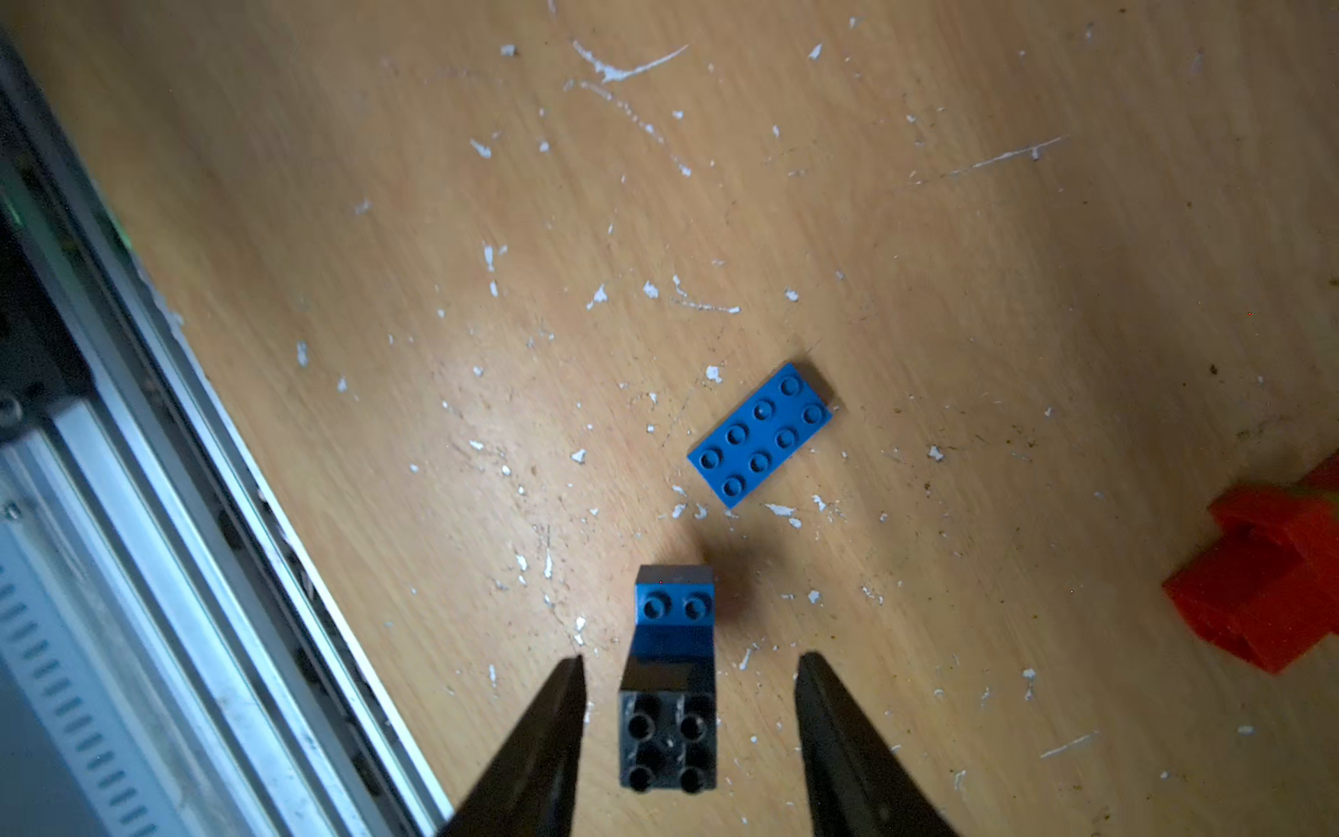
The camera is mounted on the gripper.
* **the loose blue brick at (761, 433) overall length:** 63 mm
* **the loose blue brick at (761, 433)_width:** 32 mm
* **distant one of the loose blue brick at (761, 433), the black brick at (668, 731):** the loose blue brick
